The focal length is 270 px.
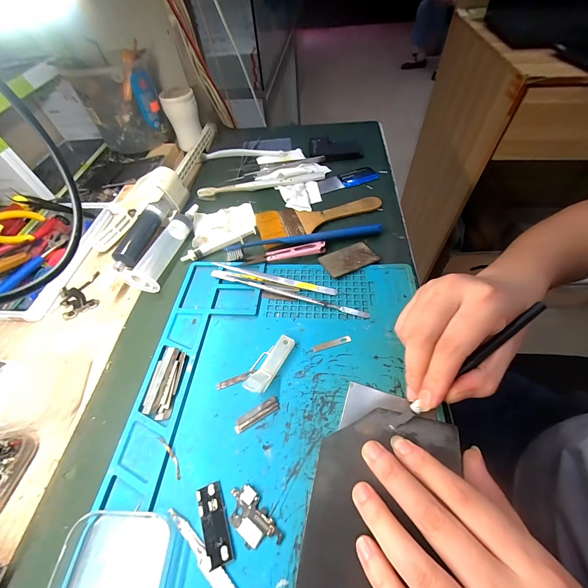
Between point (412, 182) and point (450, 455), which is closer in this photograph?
point (450, 455)

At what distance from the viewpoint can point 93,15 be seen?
417mm

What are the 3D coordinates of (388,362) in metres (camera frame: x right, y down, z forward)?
(0.082, 0.059, 0.236)

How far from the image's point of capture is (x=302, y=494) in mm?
188

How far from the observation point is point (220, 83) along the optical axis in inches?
39.61

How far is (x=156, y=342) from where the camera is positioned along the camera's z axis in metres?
0.269

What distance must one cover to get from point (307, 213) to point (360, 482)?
288 mm

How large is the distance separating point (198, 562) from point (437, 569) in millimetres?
137

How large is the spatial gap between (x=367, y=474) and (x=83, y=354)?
0.906ft

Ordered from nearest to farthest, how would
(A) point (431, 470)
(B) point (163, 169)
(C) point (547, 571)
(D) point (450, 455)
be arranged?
1. (C) point (547, 571)
2. (A) point (431, 470)
3. (D) point (450, 455)
4. (B) point (163, 169)

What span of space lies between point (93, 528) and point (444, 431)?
251 millimetres

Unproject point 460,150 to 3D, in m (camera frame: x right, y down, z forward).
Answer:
(0.519, -0.449, 0.851)

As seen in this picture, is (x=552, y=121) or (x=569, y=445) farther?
(x=552, y=121)

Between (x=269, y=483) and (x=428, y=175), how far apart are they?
1052mm

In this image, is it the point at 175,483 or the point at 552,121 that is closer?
the point at 175,483

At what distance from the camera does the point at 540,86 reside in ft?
1.650

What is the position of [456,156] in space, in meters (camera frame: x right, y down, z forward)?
(0.522, -0.440, 0.875)

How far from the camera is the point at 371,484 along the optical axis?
18.3 centimetres

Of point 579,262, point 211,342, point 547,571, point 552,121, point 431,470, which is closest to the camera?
point 547,571

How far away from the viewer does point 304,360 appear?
24.3cm

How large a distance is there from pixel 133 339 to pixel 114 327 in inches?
1.34

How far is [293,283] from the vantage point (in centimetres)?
28.7

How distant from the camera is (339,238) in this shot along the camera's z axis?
32.0 cm
